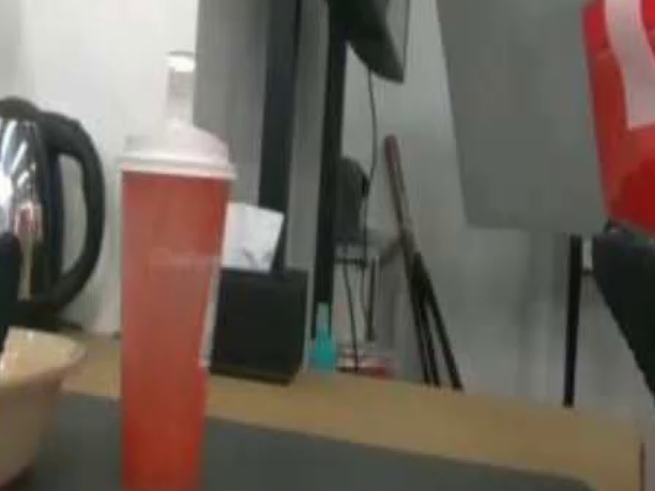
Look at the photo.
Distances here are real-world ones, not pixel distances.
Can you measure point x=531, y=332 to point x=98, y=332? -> 2.43 m
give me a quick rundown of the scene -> A tall tumbler of red drink stands on a dark mat on a wooden table, with part of a pale bowl and a shiny kettle to the left. Behind it are a black tissue box and a small teal bottle, with dark poles and a grey wall further back. A red object with a white stripe shows at the top right, near dark gripper-like parts.
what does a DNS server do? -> Translates domain names into IP addresses.
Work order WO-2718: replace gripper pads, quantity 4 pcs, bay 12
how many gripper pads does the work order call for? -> It calls for 4 pcs.
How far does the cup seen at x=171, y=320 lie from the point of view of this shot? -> Its depth is about 0.48 m.
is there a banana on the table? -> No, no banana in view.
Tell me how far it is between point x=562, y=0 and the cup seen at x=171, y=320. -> My estimate is 1.43 m.
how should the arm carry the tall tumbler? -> Grip it mid-body, keep upright, move slowly.
